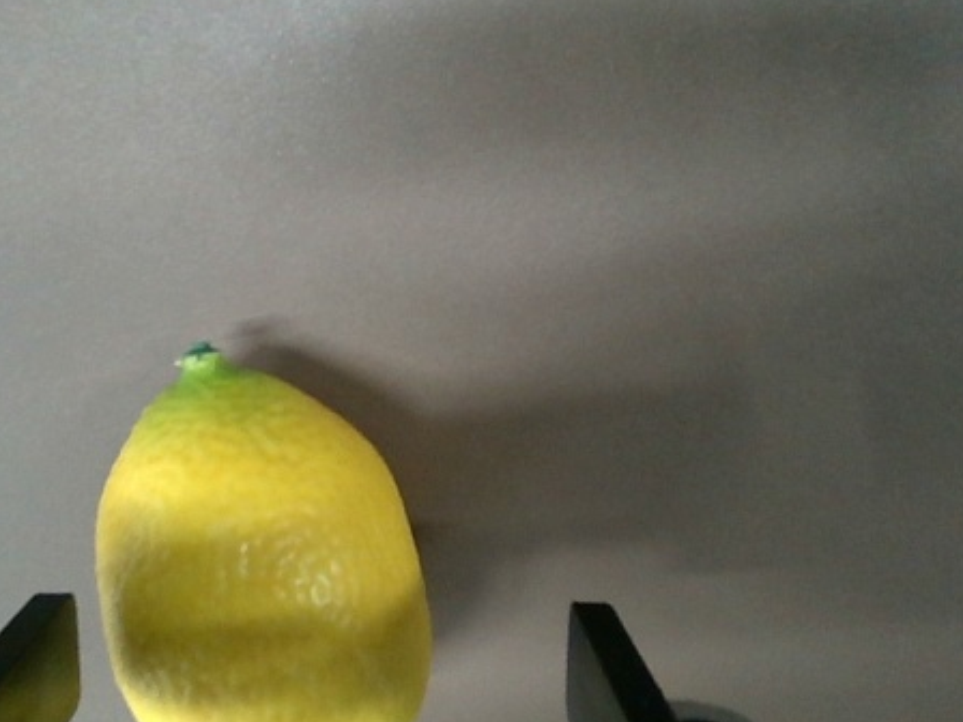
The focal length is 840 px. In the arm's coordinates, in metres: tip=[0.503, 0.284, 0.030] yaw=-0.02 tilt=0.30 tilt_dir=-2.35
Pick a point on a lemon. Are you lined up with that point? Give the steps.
Lemon: pixel (263, 579)
Where the gripper would land: (324, 642)
Offset right in the image ≈ -0.005 m
Offset up in the image ≈ 0.026 m
Image right, in the arm's axes = (cos(yaw), sin(yaw)) = (cos(-0.02), sin(-0.02)) = (1.000, -0.020)
Image up, in the arm's axes = (-sin(yaw), cos(yaw)) = (0.020, 1.000)
Move = offset right × image right + offset up × image up = -0.005 × (1.000, -0.020) + 0.026 × (0.020, 1.000) = (-0.004, 0.026) m
Goal = tip + move = (0.503, 0.284) + (-0.004, 0.026) = (0.499, 0.310) m
Length of the move = √((-0.004)² + 0.026²) = 0.026 m
Lined up (within 0.02 m)? 0.026 ≥ 0.02, so no
